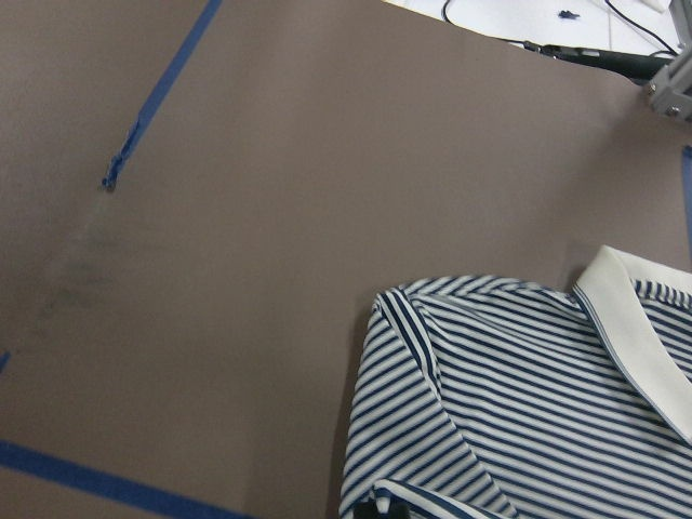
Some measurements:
1. If I drew a straight line from the point at [61, 297] to the point at [222, 98], how long would it be?
Options: 308 mm | 555 mm | 171 mm
171 mm
2. What's the front-to-back distance from the point at [61, 297] to the point at [222, 98], relative to the camera?
Options: 45 mm | 83 mm | 25 mm
83 mm
3. nearer the camera? the point at [203, 160] or the point at [581, 468]
Options: the point at [581, 468] | the point at [203, 160]
the point at [581, 468]
